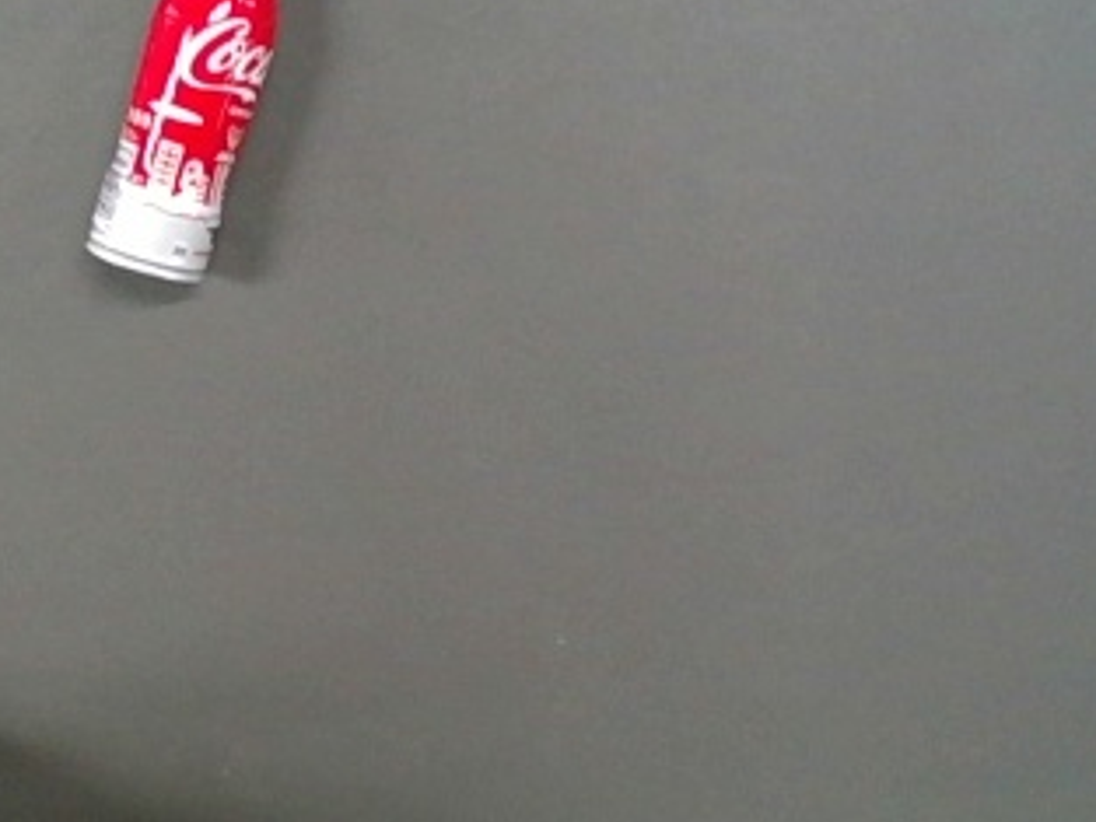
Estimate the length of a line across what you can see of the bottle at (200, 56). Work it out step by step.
Real span ≈ 5.2 cm
Edge pixels: (144, 39), (264, 76)
Span in the image = √((264 - 144)² + (76 - 39)²) = 126 px
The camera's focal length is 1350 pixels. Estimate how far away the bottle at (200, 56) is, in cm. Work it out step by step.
Distance = focal length × real span / span in the image = 1350 × 5.2 / 126 = 55.7 cm
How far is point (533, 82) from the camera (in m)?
0.60
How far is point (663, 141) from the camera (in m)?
0.61
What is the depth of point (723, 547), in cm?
64.1
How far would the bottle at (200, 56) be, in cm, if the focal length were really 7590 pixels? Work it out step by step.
Distance = focal length × real span / span in the image = 7590 × 5.2 / 126 = 313.2 cm
